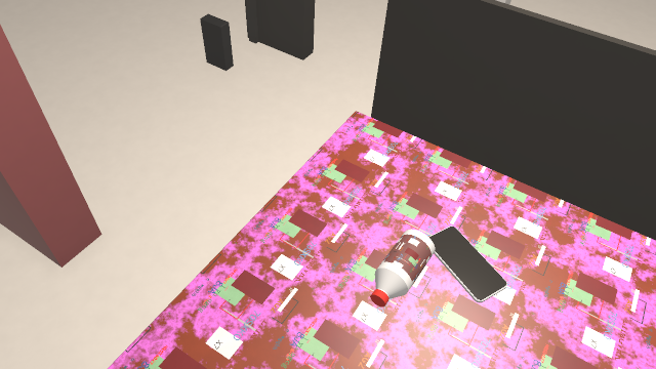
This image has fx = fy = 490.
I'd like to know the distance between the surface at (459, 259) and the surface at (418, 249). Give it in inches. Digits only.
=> 4.3
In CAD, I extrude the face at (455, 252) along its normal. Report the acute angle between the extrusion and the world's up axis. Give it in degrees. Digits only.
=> 0
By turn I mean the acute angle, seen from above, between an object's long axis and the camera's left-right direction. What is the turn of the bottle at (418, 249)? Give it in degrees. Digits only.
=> 55
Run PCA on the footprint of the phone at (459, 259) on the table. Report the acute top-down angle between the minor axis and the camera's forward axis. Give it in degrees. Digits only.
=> 59
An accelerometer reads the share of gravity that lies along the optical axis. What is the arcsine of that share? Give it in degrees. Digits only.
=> 48
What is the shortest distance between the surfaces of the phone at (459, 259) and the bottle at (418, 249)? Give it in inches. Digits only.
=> 0.8
